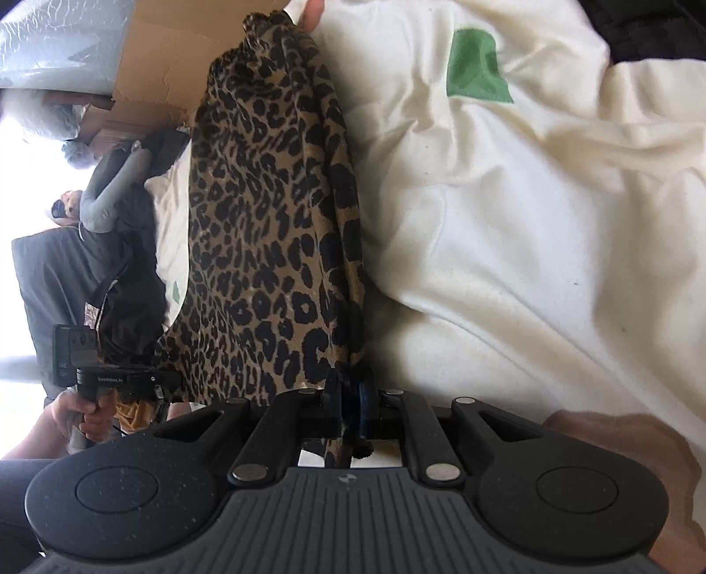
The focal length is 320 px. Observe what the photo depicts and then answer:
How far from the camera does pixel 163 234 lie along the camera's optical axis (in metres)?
0.640

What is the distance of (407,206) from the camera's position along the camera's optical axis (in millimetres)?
164

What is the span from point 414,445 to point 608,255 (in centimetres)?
8.5

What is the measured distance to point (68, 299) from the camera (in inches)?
28.74

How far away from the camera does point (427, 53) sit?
14.4cm

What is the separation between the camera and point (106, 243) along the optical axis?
29.38 inches

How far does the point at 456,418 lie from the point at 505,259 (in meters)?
0.066

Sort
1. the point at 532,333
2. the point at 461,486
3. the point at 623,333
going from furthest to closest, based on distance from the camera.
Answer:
the point at 532,333, the point at 623,333, the point at 461,486

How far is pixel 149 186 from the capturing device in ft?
2.121

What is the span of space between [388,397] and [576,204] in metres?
0.093

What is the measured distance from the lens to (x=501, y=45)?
0.107 metres

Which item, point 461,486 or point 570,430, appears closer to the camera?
point 461,486

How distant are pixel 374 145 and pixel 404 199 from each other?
0.048 m

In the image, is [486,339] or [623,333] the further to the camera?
[486,339]

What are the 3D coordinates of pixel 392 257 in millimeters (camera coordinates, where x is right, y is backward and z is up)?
(23, -168, 22)

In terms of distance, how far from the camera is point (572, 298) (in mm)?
91

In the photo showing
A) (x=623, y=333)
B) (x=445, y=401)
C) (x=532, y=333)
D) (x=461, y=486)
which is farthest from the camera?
(x=445, y=401)

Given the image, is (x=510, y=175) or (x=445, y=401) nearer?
(x=510, y=175)

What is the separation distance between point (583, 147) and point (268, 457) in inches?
5.52

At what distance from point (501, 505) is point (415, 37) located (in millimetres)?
219

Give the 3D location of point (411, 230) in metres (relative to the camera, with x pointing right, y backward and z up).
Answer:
(0.031, -0.161, 0.035)

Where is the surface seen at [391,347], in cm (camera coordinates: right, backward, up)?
(2.2, -16.4, -2.4)

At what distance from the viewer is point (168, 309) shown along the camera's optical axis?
0.617 m
